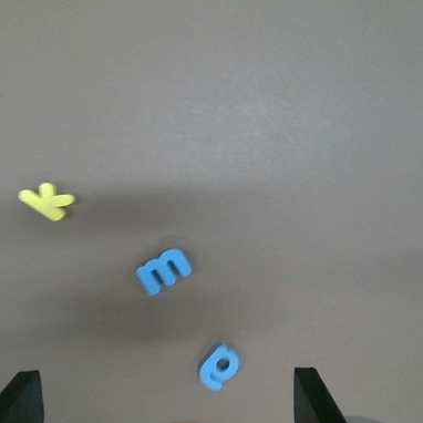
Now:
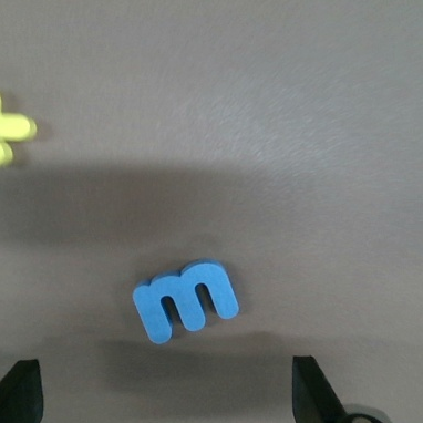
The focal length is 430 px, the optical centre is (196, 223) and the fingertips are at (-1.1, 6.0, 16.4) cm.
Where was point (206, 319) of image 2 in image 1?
[175, 278]
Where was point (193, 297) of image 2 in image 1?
[166, 268]
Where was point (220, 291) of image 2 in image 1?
[180, 263]
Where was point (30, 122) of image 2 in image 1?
[71, 196]
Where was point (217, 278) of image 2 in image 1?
[178, 256]
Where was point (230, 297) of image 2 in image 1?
[186, 265]
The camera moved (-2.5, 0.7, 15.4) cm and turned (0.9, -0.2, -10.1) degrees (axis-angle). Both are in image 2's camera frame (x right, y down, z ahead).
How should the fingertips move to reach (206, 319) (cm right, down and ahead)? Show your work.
Same point in image 1: (175, 278)
Lens distortion: small
With the camera's turn undone = (175, 278) rotated by (-0.9, 0.2, 10.1) degrees = (167, 280)
Shift in x = 167 − 206 = -39 px
Pixels from centre = 167 − 196 = -29 px
Depth = (focal length × move right − pixels from centre × move ahead) ÷ shift = (430 × (-2.5) − (-29) × 15.4) ÷ (-39) = (-1075 − (-446.6)) ÷ (-39) = -628.4 ÷ (-39) = 16.1 cm
Right of the camera = (x − centre x) × depth ÷ focal length = (206 − 196) × 16.1 ÷ 430 = 0.4 cm
Down from the camera = (y − centre y) × depth ÷ focal length = (319 − 223) × 16.1 ÷ 430 = 3.6 cm
From the fingertips = (right, down, depth) − fingertips = (0.4, 3.6, 16.1) − (-1.1, 6.0, 16.4) = (1.5, -2.4, -0.3) cm
Is that point where the fingertips would close? no
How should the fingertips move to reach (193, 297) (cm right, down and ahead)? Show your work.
Same point in image 1: (166, 268)
Lens distortion: small
With the camera's turn undone = (166, 268) rotated by (-0.9, 0.2, 10.1) degrees = (159, 269)
Shift in x = 159 − 193 = -34 px
Pixels from centre = 159 − 196 = -37 px
Depth = (focal length × move right − pixels from centre × move ahead) ÷ shift = (430 × (-2.5) − (-37) × 15.4) ÷ (-34) = (-1075 − (-569.8)) ÷ (-34) = -505.2 ÷ (-34) = 14.9 cm
Right of the camera = (x − centre x) × depth ÷ focal length = (193 − 196) × 14.9 ÷ 430 = -0.1 cm
Down from the camera = (y − centre y) × depth ÷ focal length = (297 − 223) × 14.9 ÷ 430 = 2.6 cm
From the fingertips = (right, down, depth) − fingertips = (-0.1, 2.6, 14.9) − (-1.1, 6.0, 16.4) = (1.0, -3.4, -1.5) cm
Is that point where the fingertips would close? no
